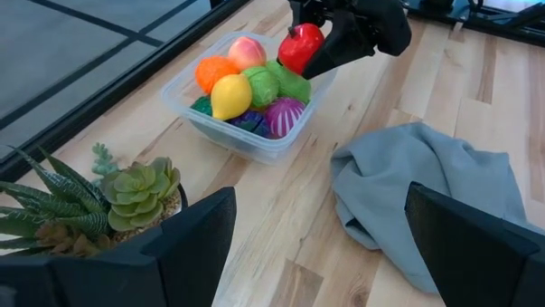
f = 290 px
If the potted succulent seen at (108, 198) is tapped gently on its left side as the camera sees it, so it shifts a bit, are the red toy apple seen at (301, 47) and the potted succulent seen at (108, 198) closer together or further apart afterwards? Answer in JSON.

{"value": "closer together"}

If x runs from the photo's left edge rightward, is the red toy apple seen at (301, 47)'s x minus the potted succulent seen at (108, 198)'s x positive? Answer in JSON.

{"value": "yes"}

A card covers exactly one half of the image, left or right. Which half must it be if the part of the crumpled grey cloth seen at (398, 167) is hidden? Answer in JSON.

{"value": "right"}

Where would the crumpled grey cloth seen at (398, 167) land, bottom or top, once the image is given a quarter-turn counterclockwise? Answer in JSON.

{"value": "top"}

